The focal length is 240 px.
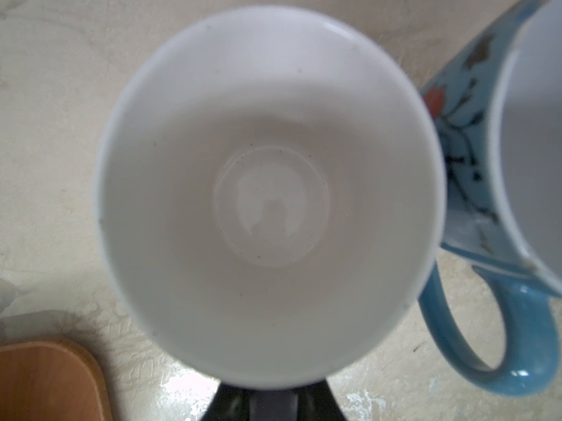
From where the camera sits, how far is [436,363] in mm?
167

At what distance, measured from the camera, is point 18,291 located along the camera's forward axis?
15.1cm

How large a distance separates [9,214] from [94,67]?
0.11 m

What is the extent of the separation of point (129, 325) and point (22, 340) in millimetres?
73

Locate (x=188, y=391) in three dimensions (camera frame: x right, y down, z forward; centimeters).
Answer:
(-6.4, 11.6, 16.1)

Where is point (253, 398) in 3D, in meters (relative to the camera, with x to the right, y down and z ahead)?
(-0.007, 0.045, 0.061)

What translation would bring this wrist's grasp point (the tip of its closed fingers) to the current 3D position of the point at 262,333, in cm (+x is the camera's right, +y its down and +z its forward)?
(-0.1, -1.4, -2.1)

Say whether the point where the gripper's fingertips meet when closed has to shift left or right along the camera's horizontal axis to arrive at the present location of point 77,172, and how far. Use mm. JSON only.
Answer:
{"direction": "left", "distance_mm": 127}

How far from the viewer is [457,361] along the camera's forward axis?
9.0 cm

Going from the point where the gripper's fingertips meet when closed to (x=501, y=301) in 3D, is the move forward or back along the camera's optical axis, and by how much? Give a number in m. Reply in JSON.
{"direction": "back", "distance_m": 0.019}

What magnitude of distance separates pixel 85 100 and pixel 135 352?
158 mm

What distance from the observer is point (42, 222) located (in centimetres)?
14.9

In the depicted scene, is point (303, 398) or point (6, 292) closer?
point (303, 398)

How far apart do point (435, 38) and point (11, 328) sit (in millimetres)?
330

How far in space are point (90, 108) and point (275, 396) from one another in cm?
18.1

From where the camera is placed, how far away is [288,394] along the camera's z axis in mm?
62

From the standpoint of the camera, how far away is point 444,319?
99 millimetres

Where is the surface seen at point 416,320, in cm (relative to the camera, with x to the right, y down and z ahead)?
(9.1, 7.0, 16.5)

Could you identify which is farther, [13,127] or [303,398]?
[13,127]

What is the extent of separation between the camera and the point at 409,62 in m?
0.15

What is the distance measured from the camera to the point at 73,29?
14.3 centimetres

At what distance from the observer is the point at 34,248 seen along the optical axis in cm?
15.0

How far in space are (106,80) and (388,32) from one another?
0.595ft

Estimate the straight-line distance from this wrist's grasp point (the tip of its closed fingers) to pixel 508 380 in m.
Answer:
0.08

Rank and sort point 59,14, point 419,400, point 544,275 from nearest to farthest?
point 544,275 → point 59,14 → point 419,400

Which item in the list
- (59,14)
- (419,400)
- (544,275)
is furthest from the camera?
(419,400)
